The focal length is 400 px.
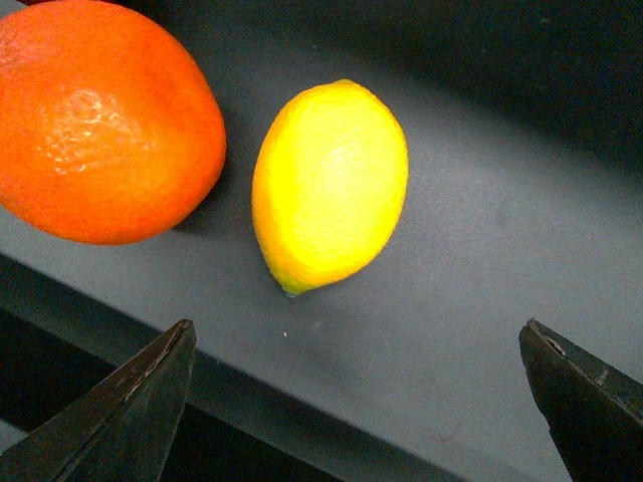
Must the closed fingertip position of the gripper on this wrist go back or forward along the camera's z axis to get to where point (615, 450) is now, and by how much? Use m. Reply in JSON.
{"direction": "back", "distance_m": 0.030}

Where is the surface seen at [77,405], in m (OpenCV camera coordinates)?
(-0.043, 0.028, 0.070)

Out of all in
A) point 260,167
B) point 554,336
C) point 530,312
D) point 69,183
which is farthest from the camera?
point 530,312

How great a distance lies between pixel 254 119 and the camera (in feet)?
0.673

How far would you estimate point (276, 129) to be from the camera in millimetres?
153

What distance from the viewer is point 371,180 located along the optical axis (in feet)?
0.471

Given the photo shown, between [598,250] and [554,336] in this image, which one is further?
[598,250]

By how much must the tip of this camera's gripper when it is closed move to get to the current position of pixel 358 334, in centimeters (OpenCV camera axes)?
(1.1, 2.4, 10.7)

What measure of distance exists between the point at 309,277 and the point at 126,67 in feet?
0.308

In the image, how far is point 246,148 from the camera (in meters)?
0.205

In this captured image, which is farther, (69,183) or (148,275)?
(148,275)

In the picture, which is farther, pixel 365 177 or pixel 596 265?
pixel 596 265

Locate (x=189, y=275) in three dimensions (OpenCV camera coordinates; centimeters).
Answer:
(-6.9, 1.6, 20.9)

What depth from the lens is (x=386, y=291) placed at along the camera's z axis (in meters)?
0.207

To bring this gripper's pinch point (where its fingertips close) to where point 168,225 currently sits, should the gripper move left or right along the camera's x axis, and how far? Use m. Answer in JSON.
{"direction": "left", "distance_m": 0.067}

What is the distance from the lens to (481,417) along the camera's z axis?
0.668 feet

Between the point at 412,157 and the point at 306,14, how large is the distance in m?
0.092

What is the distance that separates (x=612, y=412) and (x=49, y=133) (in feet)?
0.498

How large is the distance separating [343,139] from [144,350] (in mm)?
93

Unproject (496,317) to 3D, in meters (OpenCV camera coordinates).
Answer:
(0.089, 0.037, 0.202)

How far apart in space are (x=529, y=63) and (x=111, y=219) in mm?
210

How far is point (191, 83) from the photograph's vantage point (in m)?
0.150

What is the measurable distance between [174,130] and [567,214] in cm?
18.9

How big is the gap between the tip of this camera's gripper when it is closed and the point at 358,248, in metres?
0.054

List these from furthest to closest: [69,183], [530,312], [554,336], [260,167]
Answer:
[530,312], [260,167], [69,183], [554,336]

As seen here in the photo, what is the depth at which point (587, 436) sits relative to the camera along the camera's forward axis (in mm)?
77

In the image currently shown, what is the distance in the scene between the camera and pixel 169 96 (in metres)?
0.137
